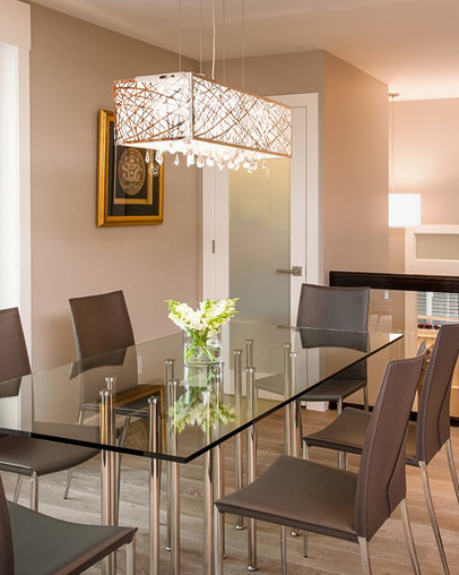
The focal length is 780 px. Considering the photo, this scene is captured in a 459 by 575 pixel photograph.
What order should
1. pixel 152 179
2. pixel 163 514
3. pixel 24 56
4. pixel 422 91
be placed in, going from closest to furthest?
pixel 163 514
pixel 24 56
pixel 152 179
pixel 422 91

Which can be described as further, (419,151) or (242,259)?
(419,151)

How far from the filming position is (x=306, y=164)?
5.14 m

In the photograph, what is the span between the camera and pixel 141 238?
196 inches

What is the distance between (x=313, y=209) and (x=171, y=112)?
7.81 ft

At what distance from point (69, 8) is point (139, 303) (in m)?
1.78

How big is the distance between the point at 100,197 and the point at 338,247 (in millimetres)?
1787

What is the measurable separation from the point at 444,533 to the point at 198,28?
3.10 metres

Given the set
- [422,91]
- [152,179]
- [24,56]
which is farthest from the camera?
[422,91]

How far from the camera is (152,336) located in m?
5.08

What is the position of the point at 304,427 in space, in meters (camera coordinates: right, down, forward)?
(0.46, 0.85, 4.71)

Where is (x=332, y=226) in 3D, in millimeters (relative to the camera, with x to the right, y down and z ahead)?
(707, -411, 5345)

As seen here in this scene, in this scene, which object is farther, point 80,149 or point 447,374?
point 80,149

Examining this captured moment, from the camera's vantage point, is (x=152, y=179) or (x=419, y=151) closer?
(x=152, y=179)

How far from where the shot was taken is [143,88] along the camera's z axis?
9.76ft

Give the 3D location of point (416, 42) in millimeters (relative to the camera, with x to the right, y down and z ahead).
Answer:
(1160, -1514, 4876)

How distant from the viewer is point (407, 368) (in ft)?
6.89

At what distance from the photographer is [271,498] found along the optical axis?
2.29m

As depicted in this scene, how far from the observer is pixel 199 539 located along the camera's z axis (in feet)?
10.4

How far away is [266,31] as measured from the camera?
15.1 ft

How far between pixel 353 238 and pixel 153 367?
3.07 m

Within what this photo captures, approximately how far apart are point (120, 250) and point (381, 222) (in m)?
2.50

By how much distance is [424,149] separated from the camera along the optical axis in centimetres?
724
